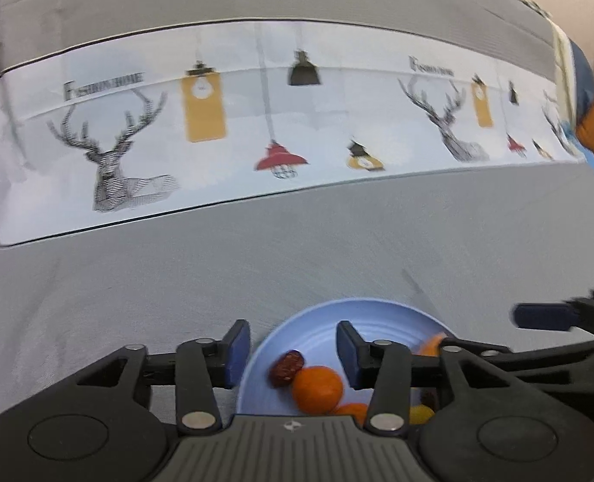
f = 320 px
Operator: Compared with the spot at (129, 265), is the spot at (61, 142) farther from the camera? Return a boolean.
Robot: true
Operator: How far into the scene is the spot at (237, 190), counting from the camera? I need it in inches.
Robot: The camera sees the spot at (237, 190) at a depth of 16.7 inches.
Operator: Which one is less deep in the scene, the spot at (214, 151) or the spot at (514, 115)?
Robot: Out of the spot at (214, 151) and the spot at (514, 115), closest to the camera is the spot at (214, 151).
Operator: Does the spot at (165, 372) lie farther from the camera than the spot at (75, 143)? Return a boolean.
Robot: false
